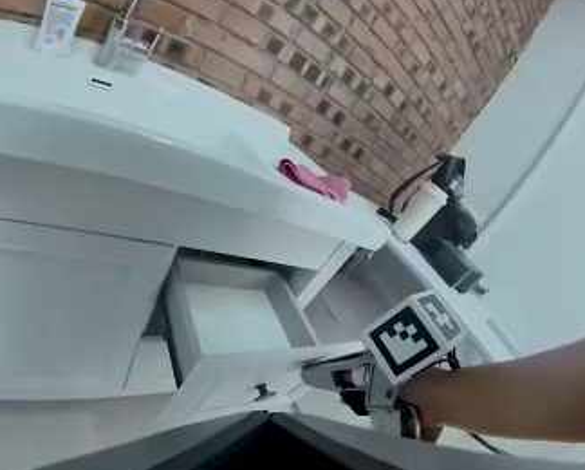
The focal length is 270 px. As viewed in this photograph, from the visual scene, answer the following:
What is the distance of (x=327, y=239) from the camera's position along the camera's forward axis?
1.652 ft

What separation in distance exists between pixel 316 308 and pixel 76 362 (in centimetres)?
80.2

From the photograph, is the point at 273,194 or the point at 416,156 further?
the point at 416,156

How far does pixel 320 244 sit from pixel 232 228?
18.3 cm

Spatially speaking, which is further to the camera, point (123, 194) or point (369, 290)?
point (369, 290)

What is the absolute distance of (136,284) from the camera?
14.25 inches

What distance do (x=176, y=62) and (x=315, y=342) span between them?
743 millimetres

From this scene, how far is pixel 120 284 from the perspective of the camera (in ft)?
1.139

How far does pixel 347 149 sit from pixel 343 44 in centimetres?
37.8

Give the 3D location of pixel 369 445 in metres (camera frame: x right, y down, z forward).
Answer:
(0.026, 0.065, 0.070)

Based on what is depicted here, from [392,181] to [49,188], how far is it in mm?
1309

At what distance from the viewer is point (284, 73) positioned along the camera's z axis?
762mm

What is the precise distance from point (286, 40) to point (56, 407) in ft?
3.967

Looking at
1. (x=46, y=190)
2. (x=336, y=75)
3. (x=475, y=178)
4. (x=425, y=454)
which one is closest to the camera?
(x=425, y=454)

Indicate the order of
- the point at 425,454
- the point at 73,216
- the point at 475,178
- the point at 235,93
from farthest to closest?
the point at 475,178, the point at 235,93, the point at 73,216, the point at 425,454

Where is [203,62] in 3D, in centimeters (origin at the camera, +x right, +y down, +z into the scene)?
(-22.1, -45.9, 64.5)

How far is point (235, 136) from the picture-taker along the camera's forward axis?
1.977 ft

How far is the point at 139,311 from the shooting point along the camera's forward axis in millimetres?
396

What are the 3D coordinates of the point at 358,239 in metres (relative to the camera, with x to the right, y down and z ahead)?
(0.120, 0.007, 0.497)

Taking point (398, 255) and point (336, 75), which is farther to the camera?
point (336, 75)

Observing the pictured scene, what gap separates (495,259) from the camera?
107.3 cm

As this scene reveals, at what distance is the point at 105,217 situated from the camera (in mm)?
283

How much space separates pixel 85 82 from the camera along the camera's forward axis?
1.360 ft
